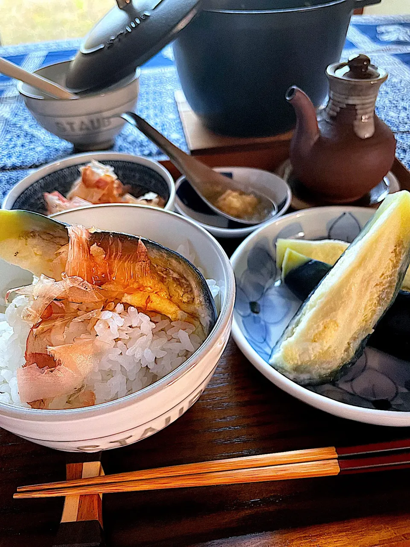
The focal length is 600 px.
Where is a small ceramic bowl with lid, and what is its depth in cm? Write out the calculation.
Location: (82, 110)
Edges: (24, 102), (133, 109)
Size in the image = √((133 − 24)² + (109 − 102)²) = 109 px
Physical size ≈ 9.8 cm
Depth = focal length × physical size ÷ size in the image = 600 × 9.8 ÷ 109 = 53.9 cm
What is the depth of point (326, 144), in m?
0.464
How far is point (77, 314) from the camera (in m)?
0.329
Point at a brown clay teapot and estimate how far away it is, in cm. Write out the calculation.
Location: (343, 134)
Edges: (333, 202), (353, 56)
Size in the image = √((353 − 333)² + (202 − 56)²) = 147 px
Physical size ≈ 11.4 cm
Depth = focal length × physical size ÷ size in the image = 600 × 11.4 ÷ 147 = 46.5 cm
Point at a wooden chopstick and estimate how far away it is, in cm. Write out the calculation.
Location: (201, 478)
Edges: (13, 496), (339, 468)
Size in the image = √((339 − 13)² + (496 − 468)²) = 327 px
Physical size ≈ 17.3 cm
Depth = focal length × physical size ÷ size in the image = 600 × 17.3 ÷ 327 = 31.7 cm
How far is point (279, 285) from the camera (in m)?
0.436
